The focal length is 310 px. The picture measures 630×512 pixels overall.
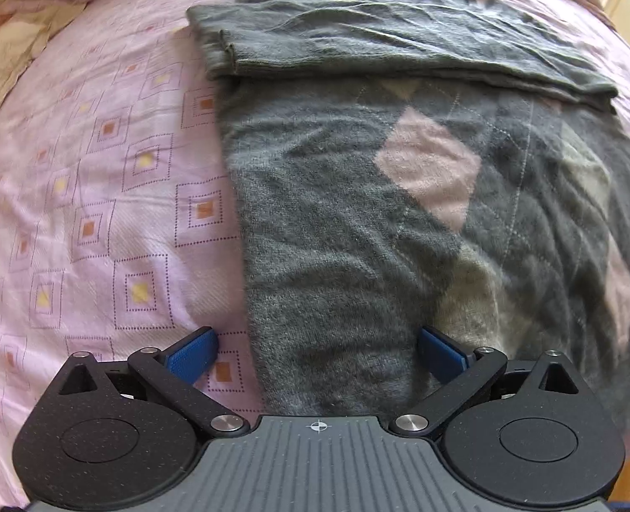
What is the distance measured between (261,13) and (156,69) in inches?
3.88

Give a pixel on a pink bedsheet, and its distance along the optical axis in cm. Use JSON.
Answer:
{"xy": [91, 214], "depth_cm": 15.4}

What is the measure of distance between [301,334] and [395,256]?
0.176ft

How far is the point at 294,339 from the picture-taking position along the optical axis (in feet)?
0.411

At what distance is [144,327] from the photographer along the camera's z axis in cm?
13.2

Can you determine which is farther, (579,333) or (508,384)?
(579,333)

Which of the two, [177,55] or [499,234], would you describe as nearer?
[499,234]

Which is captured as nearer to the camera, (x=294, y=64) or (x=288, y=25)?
(x=294, y=64)

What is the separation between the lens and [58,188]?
0.535 ft

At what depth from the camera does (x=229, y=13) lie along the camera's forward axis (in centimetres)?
20.2

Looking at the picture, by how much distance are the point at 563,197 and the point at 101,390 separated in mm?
240

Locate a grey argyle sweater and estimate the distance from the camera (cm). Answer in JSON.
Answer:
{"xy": [364, 239], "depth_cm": 14.0}

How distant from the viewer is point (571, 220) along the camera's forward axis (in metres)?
0.144

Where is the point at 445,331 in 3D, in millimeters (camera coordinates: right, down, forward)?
(57, 33, 126)

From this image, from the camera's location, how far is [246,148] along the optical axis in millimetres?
160

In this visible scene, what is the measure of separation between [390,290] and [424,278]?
0.017 meters

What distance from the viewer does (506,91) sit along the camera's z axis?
181 millimetres

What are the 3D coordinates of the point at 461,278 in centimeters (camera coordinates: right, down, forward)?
(6.7, 1.0, 13.3)

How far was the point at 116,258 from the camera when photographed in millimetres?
145
